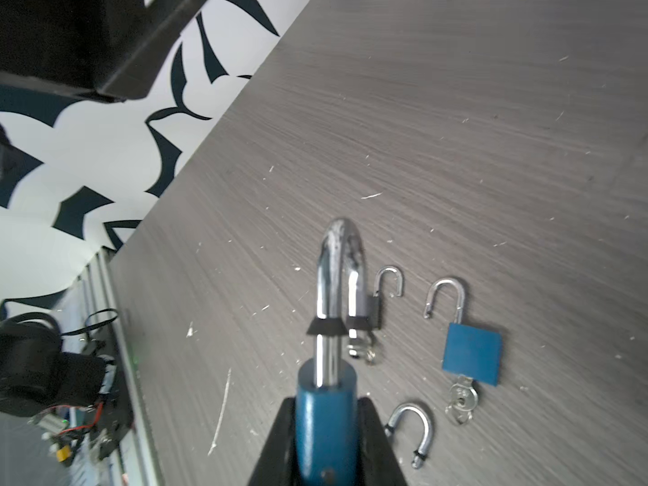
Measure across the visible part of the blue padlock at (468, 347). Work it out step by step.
Real size ≈ 4.2 cm
Edge pixels: (444, 353), (501, 340)
Size in pixels = sqrt((501 - 444)^2 + (353 - 340)^2) = 58 px
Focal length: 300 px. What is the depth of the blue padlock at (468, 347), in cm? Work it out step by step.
Depth = focal length * real size / size in pixels = 300 * 4.2 / 58 = 21.7 cm
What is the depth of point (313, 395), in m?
0.068
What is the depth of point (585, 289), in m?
0.218
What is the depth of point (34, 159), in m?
0.539
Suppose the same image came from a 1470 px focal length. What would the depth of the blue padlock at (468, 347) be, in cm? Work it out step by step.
Depth = focal length * real size / size in pixels = 1470 * 4.2 / 58 = 106.4 cm
